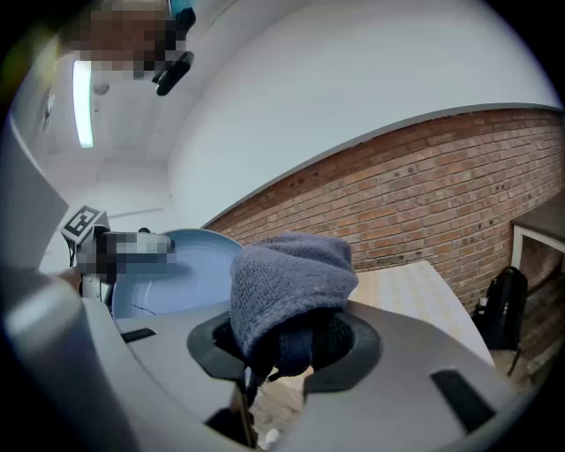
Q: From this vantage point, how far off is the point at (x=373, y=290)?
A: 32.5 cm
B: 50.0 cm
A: B
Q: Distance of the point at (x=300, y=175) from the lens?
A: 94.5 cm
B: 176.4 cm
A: A
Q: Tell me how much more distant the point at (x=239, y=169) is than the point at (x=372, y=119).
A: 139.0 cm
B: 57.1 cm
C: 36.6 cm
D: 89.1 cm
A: B
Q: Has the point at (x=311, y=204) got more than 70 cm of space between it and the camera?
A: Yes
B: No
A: A
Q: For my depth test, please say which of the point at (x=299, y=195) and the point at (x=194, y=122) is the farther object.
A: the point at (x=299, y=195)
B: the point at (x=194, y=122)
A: B
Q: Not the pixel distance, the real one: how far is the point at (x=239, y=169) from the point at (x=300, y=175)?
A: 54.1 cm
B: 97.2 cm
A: A
